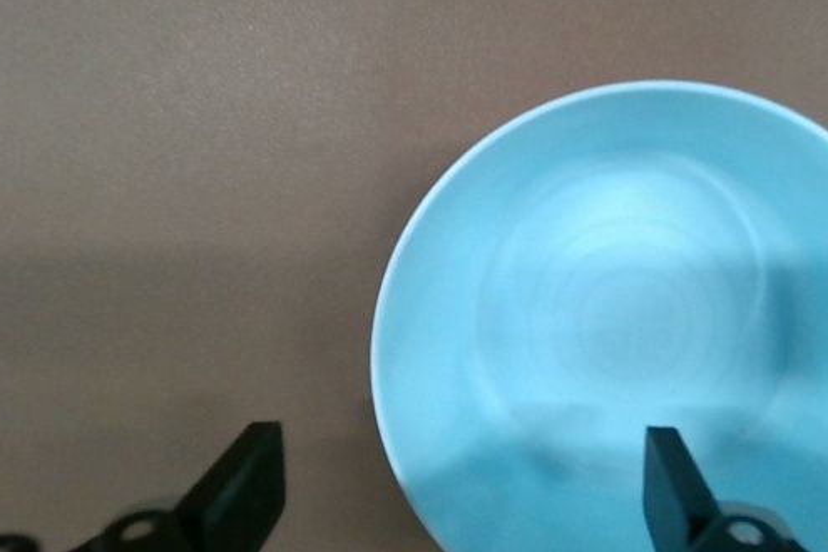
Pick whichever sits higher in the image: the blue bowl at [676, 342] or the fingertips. the blue bowl at [676, 342]
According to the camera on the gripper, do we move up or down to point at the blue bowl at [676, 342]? up
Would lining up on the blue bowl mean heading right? yes
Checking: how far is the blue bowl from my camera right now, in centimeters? 17.6
